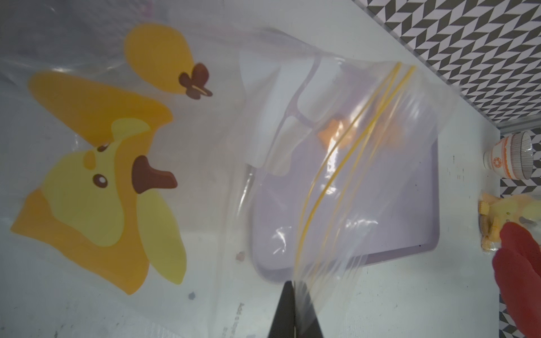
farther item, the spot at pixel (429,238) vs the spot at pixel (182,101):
The spot at pixel (429,238).
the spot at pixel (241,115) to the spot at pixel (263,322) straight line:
210 mm.
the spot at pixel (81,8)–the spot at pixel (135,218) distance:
154 mm.
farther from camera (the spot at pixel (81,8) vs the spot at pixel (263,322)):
The spot at pixel (263,322).
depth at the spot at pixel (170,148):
171 mm.
